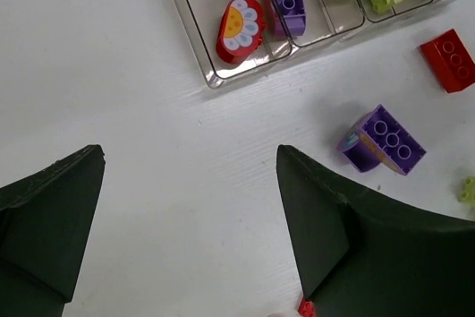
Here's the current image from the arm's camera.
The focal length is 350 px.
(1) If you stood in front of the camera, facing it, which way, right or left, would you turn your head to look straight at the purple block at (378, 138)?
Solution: left
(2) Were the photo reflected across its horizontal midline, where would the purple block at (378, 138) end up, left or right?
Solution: right
